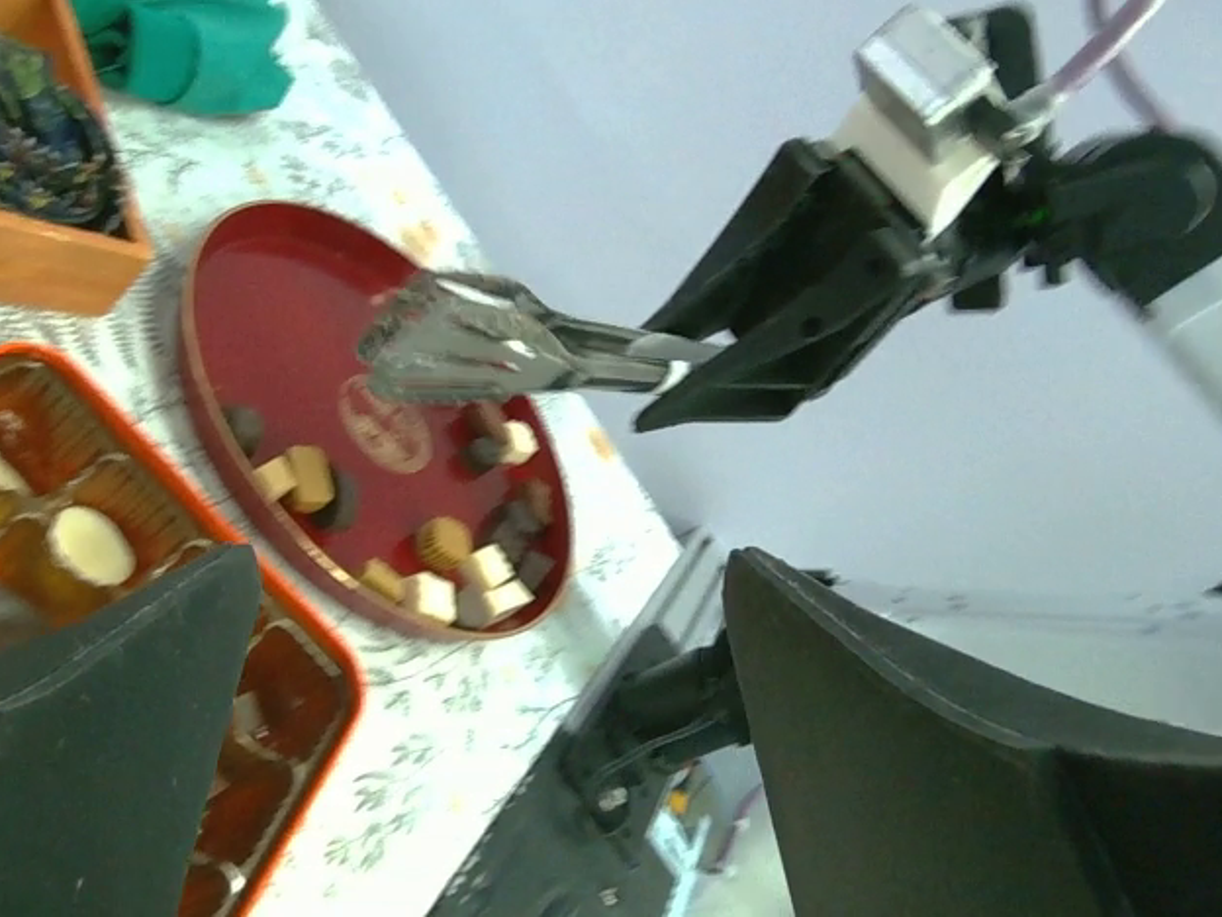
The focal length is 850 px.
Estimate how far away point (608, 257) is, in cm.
81.7
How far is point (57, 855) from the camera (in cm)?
8.3
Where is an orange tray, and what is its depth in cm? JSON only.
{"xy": [18, 398], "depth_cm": 30.3}
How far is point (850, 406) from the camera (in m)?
0.764
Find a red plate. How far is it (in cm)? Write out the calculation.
Pixel: (294, 275)
Endpoints: (205, 241), (529, 626)
Apparent span = √((529 - 205)² + (626 - 241)²) = 503 px
True span ≈ 28.5 cm
Distance from the camera = focal length × true span / apparent span = 850 × 28.5 / 503 = 48.2 cm
